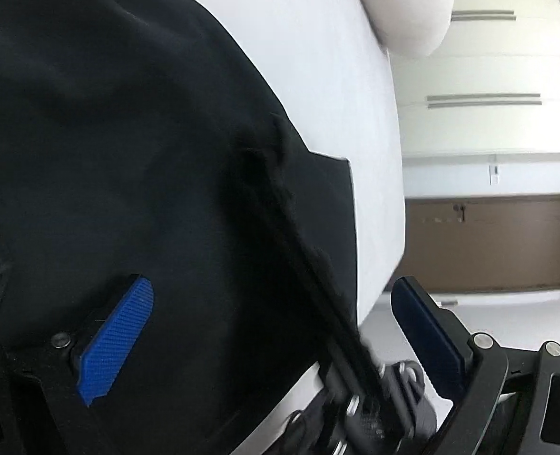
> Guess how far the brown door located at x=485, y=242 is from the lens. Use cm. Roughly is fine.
201 centimeters
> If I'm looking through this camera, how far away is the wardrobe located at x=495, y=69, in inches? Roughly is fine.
62 inches
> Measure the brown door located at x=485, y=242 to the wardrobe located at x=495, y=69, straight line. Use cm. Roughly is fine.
141 centimeters
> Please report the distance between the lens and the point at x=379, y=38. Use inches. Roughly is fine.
41 inches
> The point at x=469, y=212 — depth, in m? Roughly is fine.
2.04 meters
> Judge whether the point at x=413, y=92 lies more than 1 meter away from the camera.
yes
